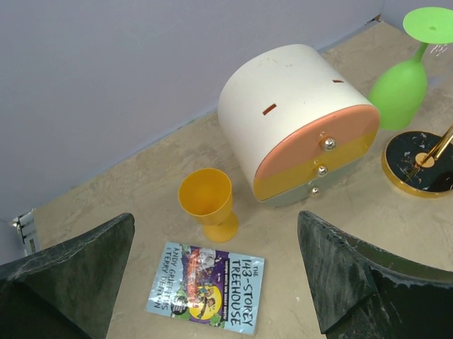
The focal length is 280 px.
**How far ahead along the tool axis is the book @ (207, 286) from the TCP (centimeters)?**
10.1 centimeters

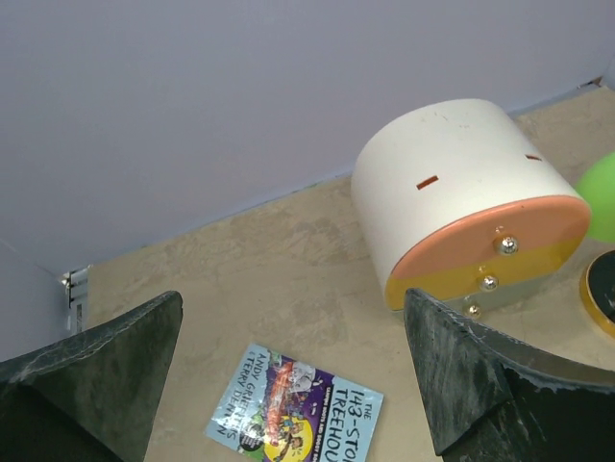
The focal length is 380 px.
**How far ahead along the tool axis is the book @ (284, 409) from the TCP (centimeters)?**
7.5 centimeters

